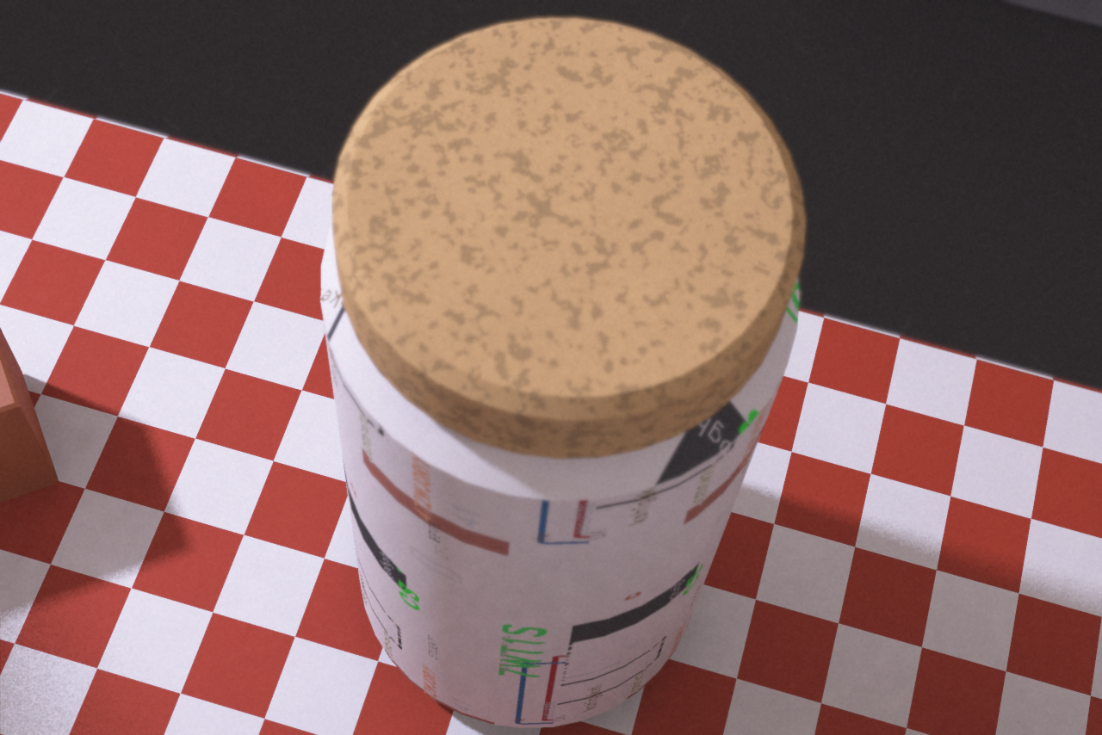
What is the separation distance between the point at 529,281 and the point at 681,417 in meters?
0.02

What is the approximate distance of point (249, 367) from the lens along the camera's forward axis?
34.1 cm

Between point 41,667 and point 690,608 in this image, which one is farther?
point 41,667

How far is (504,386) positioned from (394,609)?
0.09 metres

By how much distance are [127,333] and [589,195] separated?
16.3 centimetres

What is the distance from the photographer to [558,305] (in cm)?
20.1

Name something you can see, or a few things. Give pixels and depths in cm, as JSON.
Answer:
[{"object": "jar", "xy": [553, 354], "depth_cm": 19.8}]

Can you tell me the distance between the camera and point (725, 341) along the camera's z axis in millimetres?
199

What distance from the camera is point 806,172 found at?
1436 millimetres

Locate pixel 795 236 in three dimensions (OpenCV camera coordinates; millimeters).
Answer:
(30, -16, 207)

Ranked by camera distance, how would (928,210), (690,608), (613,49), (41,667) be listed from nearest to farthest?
(613,49) < (690,608) < (41,667) < (928,210)

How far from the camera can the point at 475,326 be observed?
0.652 feet

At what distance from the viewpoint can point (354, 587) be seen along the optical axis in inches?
12.64

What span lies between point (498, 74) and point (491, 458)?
49mm

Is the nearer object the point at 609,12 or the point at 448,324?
the point at 448,324

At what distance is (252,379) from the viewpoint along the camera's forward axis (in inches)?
13.38

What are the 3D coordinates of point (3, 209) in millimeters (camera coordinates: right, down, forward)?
(-115, -33, 355)

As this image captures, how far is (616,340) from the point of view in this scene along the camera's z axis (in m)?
0.20
